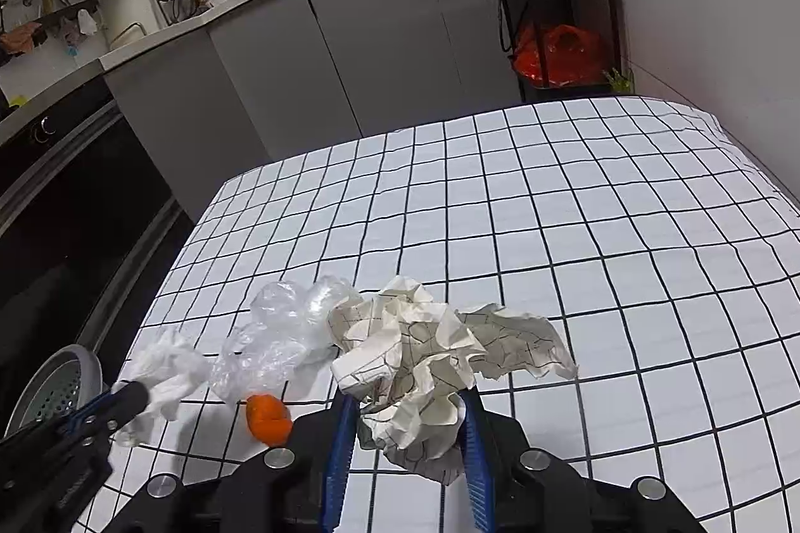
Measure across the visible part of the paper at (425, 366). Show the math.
Real size ≈ 5.2 cm
Endpoints: (359, 424), (497, 305)
Apparent size = √((497 - 359)² + (424 - 305)²) = 182 px
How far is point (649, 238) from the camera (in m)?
0.258
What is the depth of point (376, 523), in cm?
18.4
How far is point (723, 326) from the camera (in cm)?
19.1
